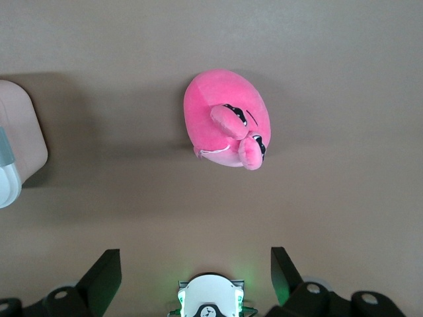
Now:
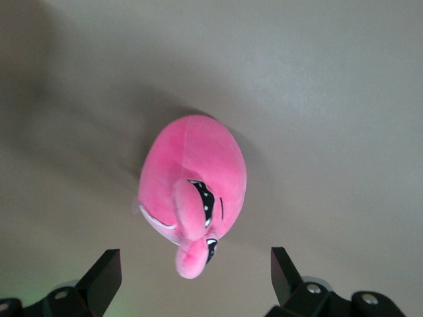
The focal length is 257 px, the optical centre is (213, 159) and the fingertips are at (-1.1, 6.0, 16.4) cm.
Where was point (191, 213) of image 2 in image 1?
[229, 119]
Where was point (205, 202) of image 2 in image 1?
[236, 112]
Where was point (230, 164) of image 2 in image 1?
[240, 86]
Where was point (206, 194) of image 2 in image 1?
[234, 108]
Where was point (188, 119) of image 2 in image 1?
[195, 79]
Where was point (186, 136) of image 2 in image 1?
[200, 88]
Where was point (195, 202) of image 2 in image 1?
[229, 113]
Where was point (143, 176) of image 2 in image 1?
[190, 133]
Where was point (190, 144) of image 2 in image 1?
[206, 90]
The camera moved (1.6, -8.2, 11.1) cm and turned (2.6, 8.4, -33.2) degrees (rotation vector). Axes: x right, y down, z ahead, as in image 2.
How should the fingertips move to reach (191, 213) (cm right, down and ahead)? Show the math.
In image 1: (229, 119)
Lens distortion: small
Without the rotation = (229, 119) rotated by (-2.6, -8.4, 33.2) degrees = (209, 135)
Parallax in y = 135 - 213 = -78 px
Pixels from centre = 135 - 159 = -24 px
Depth = (focal length * move down - pixels from centre * move ahead) / parallax = (257 * (-8.2) - (-24) * 11.1) / (-78) = (-2107.4 - (-266.4)) / (-78) = -1841 / (-78) = 23.6 cm
Right of the camera = (x - centre x) * depth / focal length = (191 - 213) * 23.6 / 257 = -2.0 cm
Down from the camera = (y - centre y) * depth / focal length = (213 - 159) * 23.6 / 257 = 5.0 cm
Offset = (right, down, depth) - fingertips = (-2.0, 5.0, 23.6) - (-1.1, 6.0, 16.4) = (-0.9, -1.0, 7.2) cm
Would closing now pinch that exact spot? no
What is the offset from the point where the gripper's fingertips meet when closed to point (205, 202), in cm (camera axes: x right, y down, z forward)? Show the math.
In image 1: (236, 112)
Lens distortion: small
Without the rotation = (236, 112) rotated by (-2.6, -8.4, 33.2) degrees = (219, 133)
Parallax in y = 133 - 202 = -69 px
Pixels from centre = 133 - 159 = -26 px
Depth = (focal length * move down - pixels from centre * move ahead) / parallax = (257 * (-8.2) - (-26) * 11.1) / (-69) = (-2107.4 - (-288.6)) / (-69) = -1818.8 / (-69) = 26.4 cm
Right of the camera = (x - centre x) * depth / focal length = (205 - 213) * 26.4 / 257 = -0.8 cm
Down from the camera = (y - centre y) * depth / focal length = (202 - 159) * 26.4 / 257 = 4.4 cm
Offset = (right, down, depth) - fingertips = (-0.8, 4.4, 26.4) - (-1.1, 6.0, 16.4) = (0.3, -1.6, 10.0) cm
Would closing now pinch that exact spot? no
